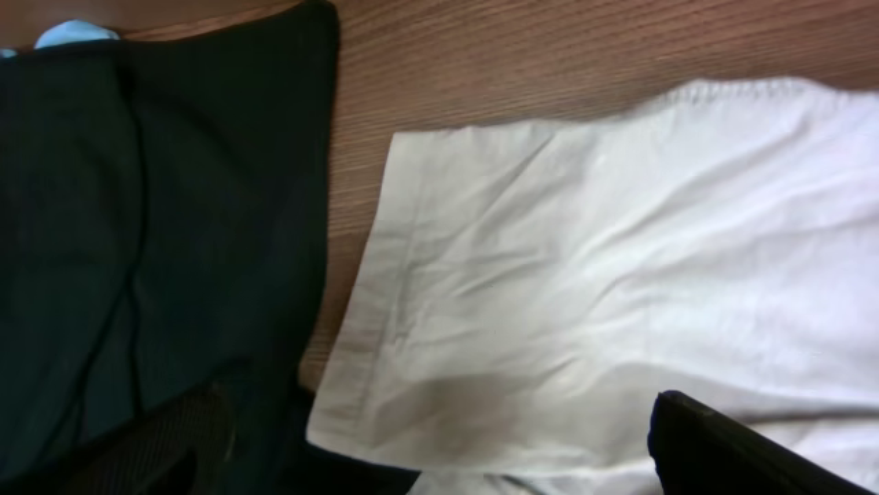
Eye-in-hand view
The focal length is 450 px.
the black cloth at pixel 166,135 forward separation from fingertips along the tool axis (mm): 221
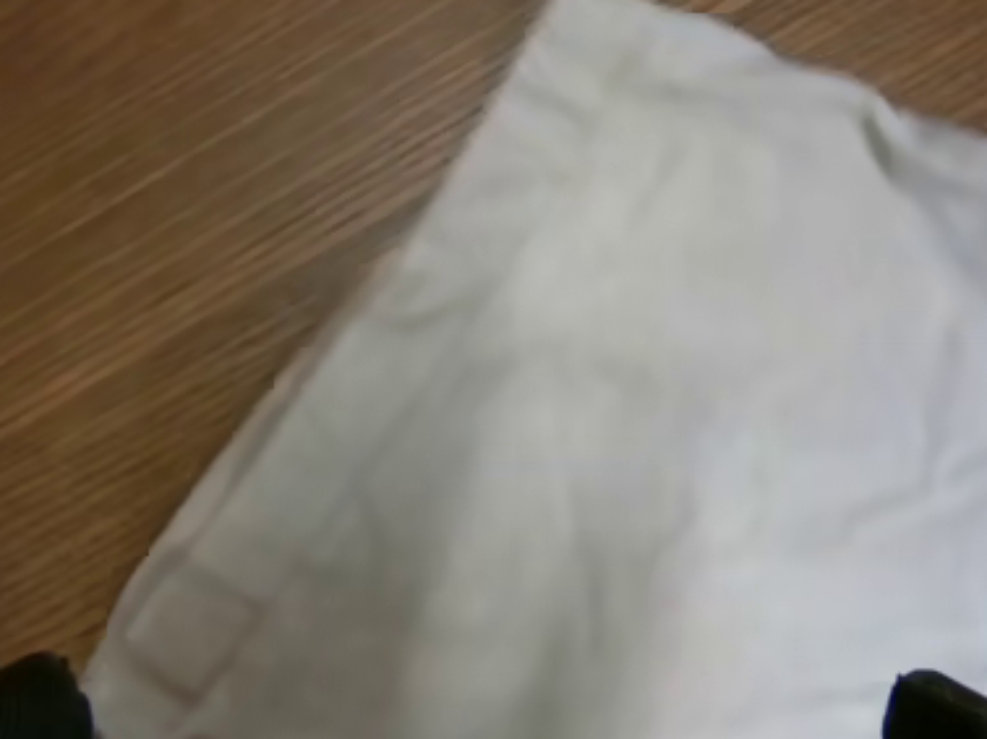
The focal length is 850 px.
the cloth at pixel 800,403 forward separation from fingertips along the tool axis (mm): 148
